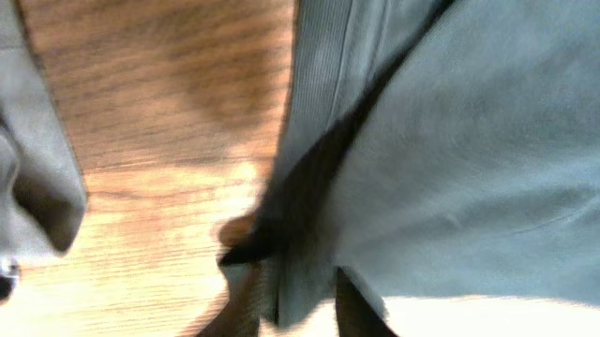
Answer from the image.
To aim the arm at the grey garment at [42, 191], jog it 8.7 cm left and 2.0 cm up.
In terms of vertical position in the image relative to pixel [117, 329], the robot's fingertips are further up.
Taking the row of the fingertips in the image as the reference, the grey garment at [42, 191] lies above it.
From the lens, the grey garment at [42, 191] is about 10.3 cm away.
